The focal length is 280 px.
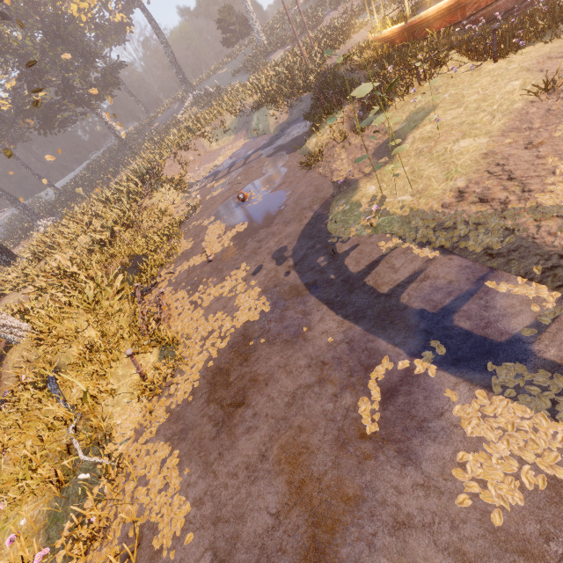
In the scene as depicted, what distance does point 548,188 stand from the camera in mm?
4410

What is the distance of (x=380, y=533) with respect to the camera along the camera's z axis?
10.0 feet

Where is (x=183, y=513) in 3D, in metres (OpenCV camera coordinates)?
(-1.49, 3.52, 4.27)

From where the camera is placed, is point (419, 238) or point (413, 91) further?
point (413, 91)

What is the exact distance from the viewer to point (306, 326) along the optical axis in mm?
5613

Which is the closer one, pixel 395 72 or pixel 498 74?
pixel 498 74

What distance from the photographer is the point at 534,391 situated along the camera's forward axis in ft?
10.6

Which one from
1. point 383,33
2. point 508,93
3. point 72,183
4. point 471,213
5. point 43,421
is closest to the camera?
point 471,213

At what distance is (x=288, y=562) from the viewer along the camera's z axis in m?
3.28

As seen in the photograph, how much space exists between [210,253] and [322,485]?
8214 mm

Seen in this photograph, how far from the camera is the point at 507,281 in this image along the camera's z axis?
424cm

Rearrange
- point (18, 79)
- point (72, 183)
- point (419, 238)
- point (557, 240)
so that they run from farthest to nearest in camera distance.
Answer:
point (72, 183), point (18, 79), point (419, 238), point (557, 240)

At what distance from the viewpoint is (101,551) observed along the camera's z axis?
450 centimetres

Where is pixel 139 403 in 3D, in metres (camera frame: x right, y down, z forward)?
(-3.24, 2.78, 6.41)

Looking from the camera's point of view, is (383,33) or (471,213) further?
(383,33)

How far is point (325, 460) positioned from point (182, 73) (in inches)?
2164

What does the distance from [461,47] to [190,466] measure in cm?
1364

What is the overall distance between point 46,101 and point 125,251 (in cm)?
3892

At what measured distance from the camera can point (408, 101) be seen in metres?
9.30

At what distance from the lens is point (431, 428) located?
3471 millimetres

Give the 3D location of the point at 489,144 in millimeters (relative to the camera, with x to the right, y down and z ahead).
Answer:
(4342, -2855, 5875)

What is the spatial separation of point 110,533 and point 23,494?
7.90ft

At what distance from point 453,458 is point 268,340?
356 cm
